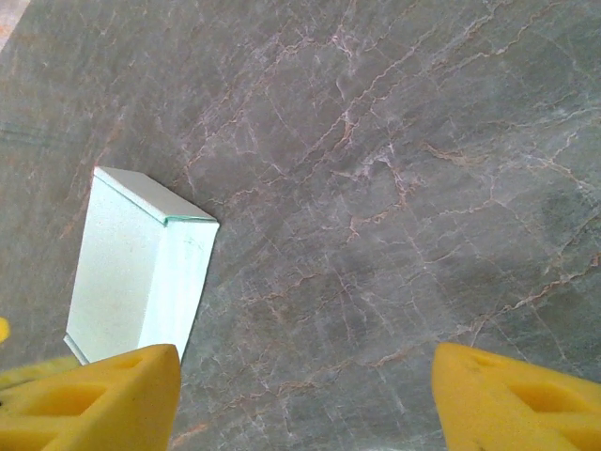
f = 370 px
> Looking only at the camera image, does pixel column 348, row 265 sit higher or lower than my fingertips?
Pixel column 348, row 265 is higher in the camera image.
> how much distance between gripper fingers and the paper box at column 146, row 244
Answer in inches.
7.0 inches from the fingertips.
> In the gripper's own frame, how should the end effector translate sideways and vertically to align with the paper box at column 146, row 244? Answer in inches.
Move the gripper 4.0 inches left and 1.7 inches down.
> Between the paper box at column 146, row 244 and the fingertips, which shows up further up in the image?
The paper box at column 146, row 244 is further up in the image.
